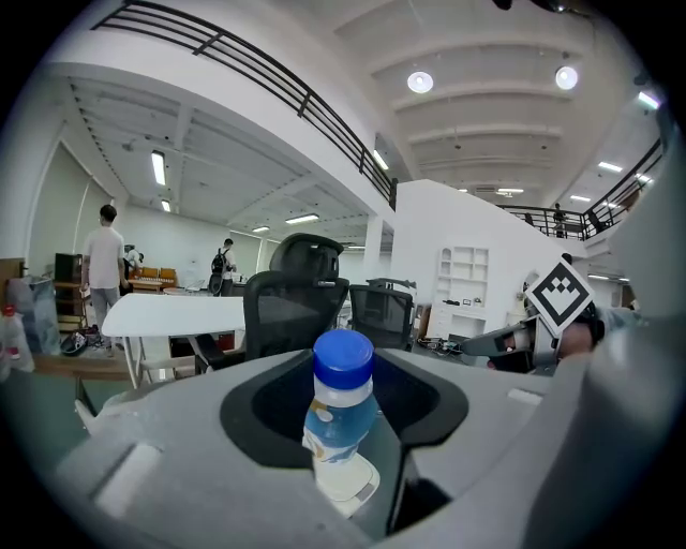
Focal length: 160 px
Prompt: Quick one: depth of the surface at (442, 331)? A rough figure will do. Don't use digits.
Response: two hundred fifty-six centimetres

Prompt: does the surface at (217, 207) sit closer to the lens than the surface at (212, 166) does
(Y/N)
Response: N

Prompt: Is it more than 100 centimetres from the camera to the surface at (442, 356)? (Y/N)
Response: Y

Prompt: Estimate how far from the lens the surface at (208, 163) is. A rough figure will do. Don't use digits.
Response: one hundred eighty-four centimetres

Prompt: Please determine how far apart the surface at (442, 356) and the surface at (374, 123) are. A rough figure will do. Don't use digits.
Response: five hundred seven centimetres

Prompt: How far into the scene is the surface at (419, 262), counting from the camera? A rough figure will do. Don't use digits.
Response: three hundred thirty-six centimetres

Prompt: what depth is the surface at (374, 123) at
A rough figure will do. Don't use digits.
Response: three hundred eleven centimetres

